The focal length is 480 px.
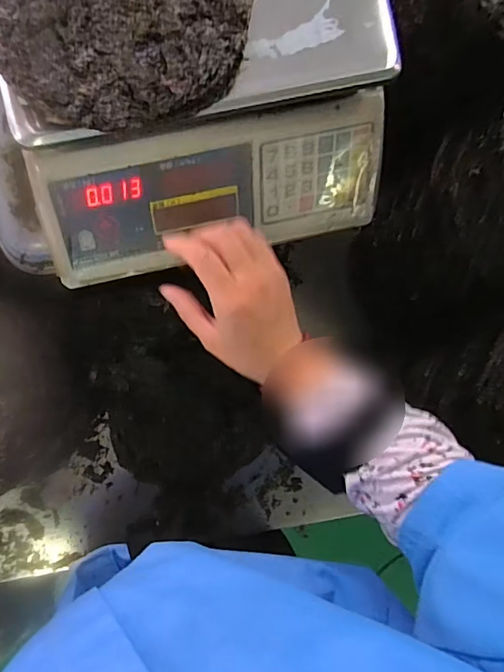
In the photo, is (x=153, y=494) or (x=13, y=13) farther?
(x=153, y=494)

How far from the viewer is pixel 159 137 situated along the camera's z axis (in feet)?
1.362

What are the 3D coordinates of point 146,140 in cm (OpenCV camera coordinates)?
(-9.3, -16.4, 41.3)

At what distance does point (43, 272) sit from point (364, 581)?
43.8cm

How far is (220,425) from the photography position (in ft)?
2.072

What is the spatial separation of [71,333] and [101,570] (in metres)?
0.294

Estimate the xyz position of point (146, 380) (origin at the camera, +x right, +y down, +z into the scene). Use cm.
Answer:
(-14.5, 6.1, 61.8)

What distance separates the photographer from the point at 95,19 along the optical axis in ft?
1.196

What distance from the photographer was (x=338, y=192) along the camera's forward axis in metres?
0.507

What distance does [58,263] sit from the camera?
44.0 centimetres

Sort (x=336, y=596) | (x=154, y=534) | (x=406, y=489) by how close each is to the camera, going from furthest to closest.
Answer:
(x=154, y=534)
(x=336, y=596)
(x=406, y=489)

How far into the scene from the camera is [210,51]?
37.9 cm

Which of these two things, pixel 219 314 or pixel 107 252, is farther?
pixel 107 252

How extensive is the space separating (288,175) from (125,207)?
0.512 ft

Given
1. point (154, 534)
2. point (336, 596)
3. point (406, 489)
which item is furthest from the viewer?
point (154, 534)

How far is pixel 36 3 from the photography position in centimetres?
36.0

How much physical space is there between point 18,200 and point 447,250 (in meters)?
0.458

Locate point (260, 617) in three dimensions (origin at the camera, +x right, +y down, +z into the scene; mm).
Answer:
(3, 161, 263)

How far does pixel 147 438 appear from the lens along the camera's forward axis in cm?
62.7

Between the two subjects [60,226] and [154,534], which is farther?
[154,534]

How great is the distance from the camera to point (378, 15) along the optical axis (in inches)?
17.66

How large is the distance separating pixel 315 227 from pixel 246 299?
0.641 feet

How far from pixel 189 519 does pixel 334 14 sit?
1.907 ft
